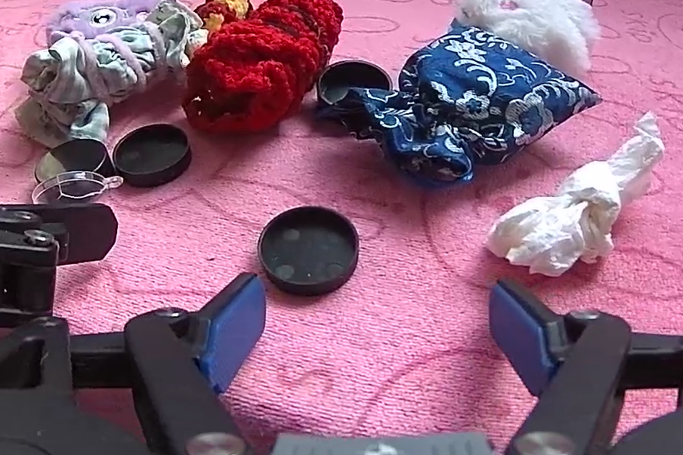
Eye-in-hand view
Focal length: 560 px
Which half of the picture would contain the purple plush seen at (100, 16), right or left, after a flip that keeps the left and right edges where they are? left
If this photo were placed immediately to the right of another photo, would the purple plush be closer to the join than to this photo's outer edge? yes
